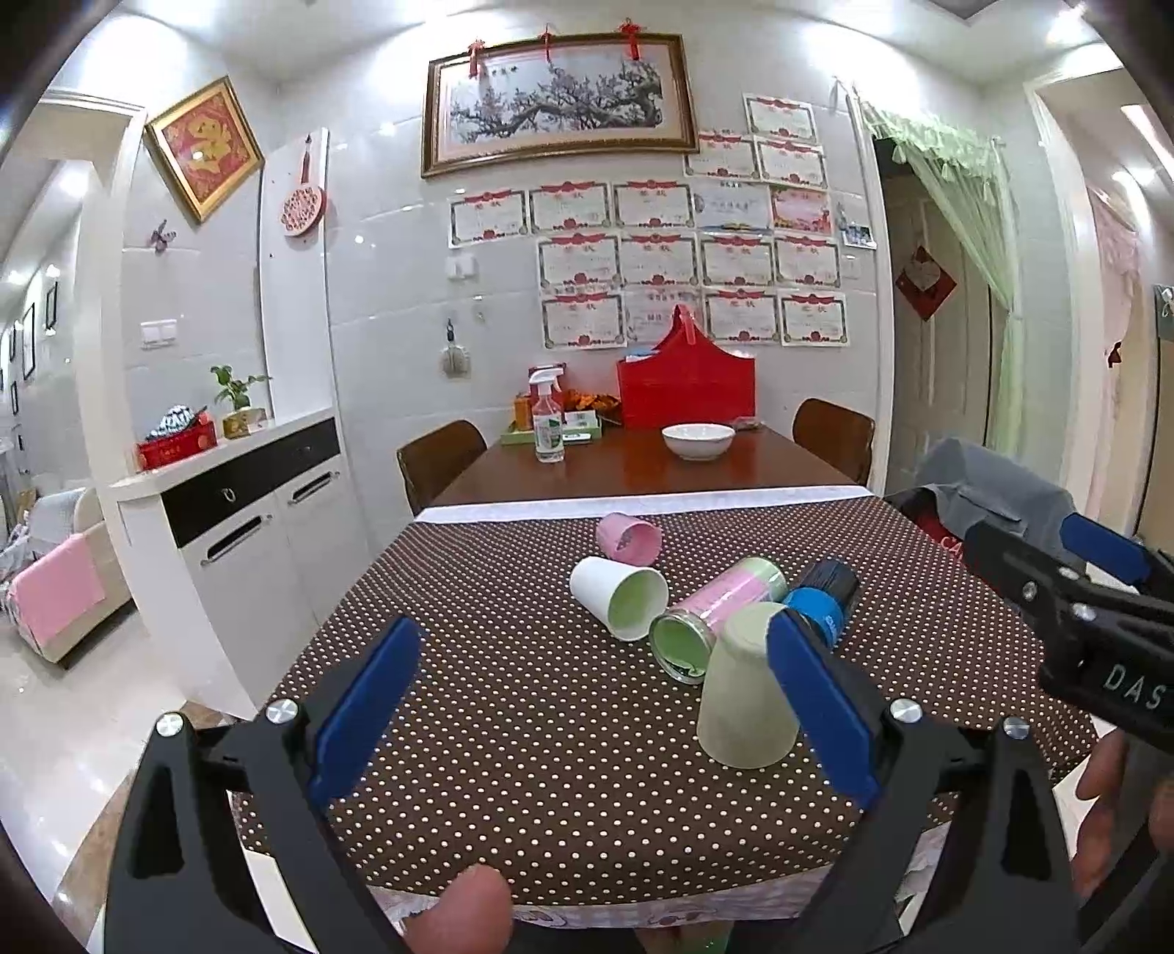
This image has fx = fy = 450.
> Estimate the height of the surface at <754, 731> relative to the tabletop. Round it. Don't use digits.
four centimetres
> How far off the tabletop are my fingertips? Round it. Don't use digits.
twenty-one centimetres
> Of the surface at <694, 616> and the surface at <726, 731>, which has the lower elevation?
the surface at <726, 731>
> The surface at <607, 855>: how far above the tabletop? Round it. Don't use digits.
zero centimetres
